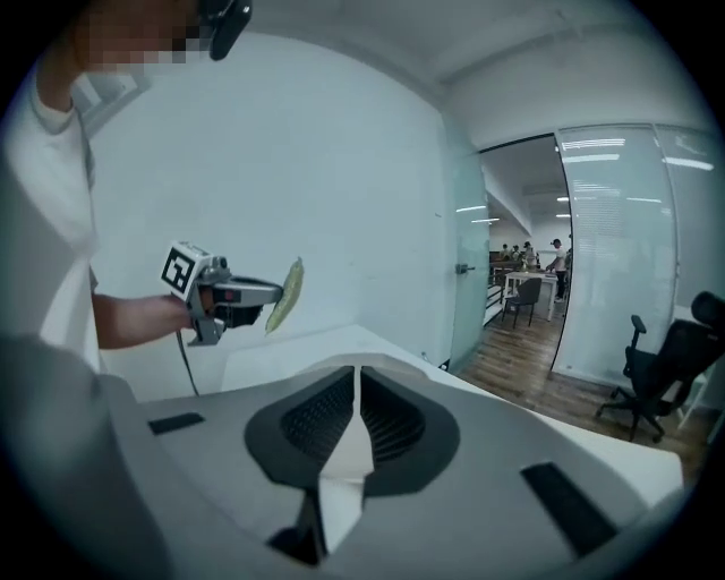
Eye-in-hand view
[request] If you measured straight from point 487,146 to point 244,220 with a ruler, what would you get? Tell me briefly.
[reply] I get 94.1 inches.
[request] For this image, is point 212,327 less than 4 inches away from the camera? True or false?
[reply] False.
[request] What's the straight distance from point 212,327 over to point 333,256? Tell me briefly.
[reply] Somewhere around 24.5 inches.
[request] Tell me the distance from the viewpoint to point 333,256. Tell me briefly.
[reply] 31.3 inches, roughly.
